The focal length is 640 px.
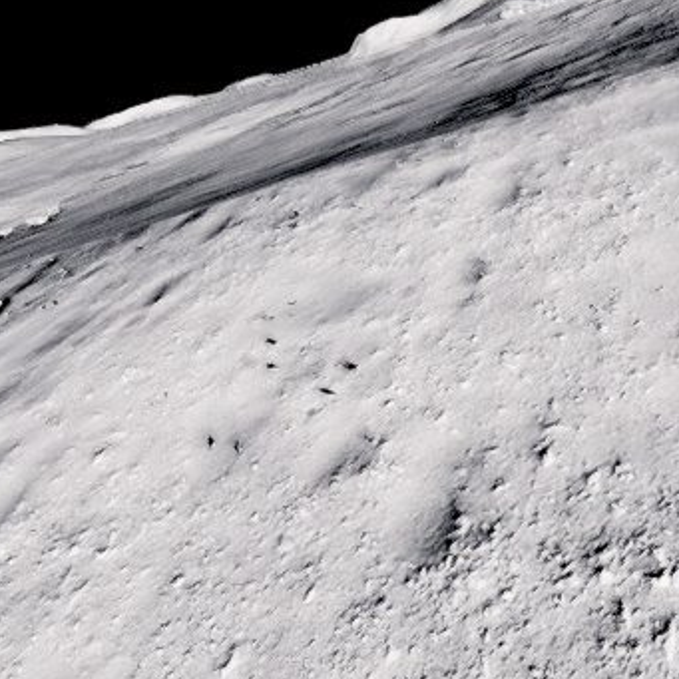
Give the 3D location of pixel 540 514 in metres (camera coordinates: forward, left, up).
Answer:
(4.11, -1.29, -1.09)

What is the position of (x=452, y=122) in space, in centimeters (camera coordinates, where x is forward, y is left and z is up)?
(1114, -209, 401)

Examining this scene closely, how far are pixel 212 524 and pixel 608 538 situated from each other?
2.94 m

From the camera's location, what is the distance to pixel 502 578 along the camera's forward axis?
12.9ft

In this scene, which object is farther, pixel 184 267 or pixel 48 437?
pixel 184 267

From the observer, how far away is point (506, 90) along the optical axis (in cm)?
1254

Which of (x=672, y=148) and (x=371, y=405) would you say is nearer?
(x=371, y=405)

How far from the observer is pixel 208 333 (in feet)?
23.8

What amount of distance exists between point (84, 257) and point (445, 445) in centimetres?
799

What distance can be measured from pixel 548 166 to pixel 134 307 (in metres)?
5.43

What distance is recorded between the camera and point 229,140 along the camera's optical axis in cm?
2392

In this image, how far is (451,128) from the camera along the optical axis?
392 inches

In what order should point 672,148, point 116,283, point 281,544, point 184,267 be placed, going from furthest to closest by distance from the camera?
point 116,283
point 184,267
point 672,148
point 281,544

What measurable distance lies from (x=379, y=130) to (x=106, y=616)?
36.9ft

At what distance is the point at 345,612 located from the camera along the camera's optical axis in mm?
4241

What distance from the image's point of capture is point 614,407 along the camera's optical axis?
446 cm

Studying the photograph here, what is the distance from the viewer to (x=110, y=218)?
15225 mm

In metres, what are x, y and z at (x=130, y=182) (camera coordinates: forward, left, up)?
(22.10, 6.98, 5.44)

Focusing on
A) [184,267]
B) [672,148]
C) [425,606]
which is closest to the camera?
[425,606]

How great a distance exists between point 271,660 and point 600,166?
5.81m

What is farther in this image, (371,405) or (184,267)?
(184,267)

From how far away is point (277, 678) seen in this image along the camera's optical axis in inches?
163

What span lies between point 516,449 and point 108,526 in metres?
3.38
